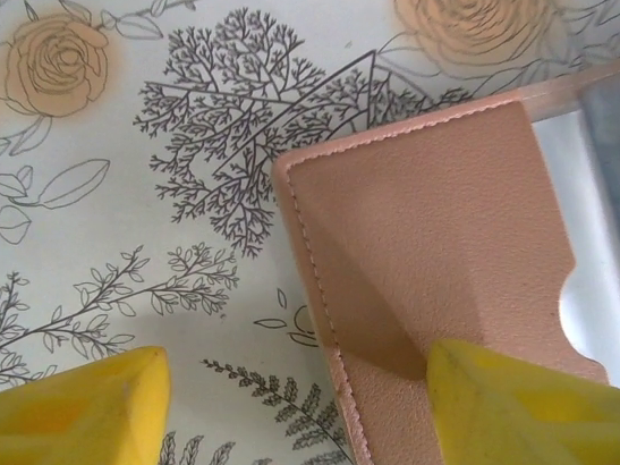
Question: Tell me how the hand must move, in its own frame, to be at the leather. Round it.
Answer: 1 in to the right / 1 in up / 1 in forward

